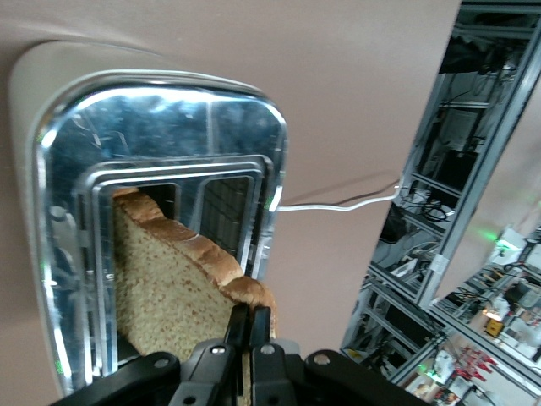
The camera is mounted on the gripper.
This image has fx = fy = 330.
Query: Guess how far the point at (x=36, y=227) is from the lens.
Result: 6.0 in
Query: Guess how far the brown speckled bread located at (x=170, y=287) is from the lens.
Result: 6.9 in
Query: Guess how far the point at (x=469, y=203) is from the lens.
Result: 45.9 in
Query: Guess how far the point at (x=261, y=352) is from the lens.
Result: 4.5 in
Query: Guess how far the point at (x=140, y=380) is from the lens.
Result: 3.9 in
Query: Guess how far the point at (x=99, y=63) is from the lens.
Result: 6.3 in
